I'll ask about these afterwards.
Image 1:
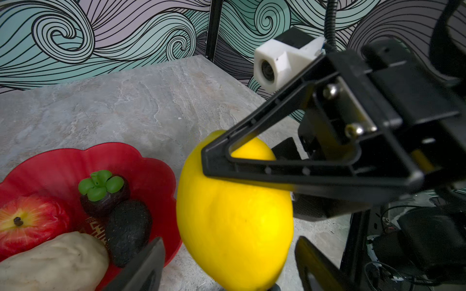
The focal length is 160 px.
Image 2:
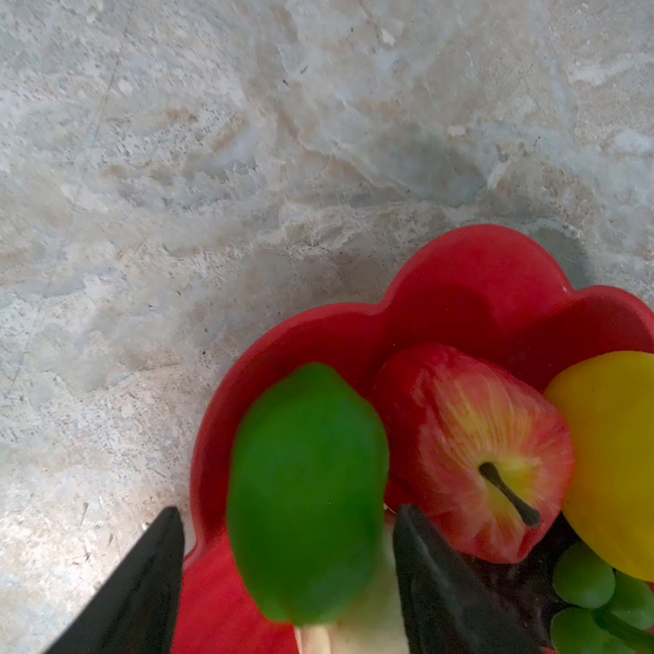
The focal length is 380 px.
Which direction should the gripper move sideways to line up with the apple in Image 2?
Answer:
Right.
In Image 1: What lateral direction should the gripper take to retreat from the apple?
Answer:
Right.
